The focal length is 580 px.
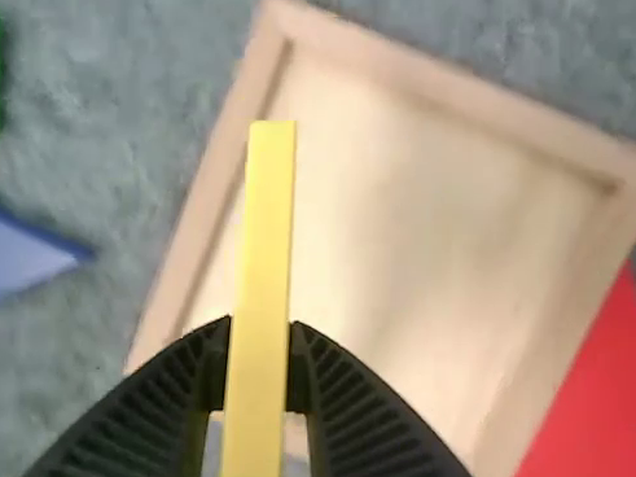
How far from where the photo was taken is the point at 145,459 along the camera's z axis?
0.280ft

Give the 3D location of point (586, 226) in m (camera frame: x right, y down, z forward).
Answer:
(0.079, -0.004, 0.177)

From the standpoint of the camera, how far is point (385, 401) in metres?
0.10

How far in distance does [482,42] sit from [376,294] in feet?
0.27

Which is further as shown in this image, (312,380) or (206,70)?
(206,70)

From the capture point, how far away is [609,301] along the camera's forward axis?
17.8 cm

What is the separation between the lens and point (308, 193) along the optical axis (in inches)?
7.20

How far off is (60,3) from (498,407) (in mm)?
188

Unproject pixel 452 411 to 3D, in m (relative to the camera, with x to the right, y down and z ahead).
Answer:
(0.043, 0.055, 0.188)

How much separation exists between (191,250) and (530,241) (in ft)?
0.34

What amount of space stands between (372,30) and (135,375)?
124 mm

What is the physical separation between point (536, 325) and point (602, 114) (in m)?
0.07

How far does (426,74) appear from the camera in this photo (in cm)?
17.1

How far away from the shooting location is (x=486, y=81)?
6.97 inches

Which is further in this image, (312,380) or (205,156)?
(205,156)

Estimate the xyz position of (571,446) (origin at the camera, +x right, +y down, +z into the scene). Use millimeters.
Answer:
(79, 65, 184)

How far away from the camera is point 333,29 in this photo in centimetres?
17.3

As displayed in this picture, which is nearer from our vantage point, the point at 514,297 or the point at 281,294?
the point at 281,294

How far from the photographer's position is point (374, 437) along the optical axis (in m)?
0.10

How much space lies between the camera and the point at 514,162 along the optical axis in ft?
0.58

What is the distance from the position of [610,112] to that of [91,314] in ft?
0.57
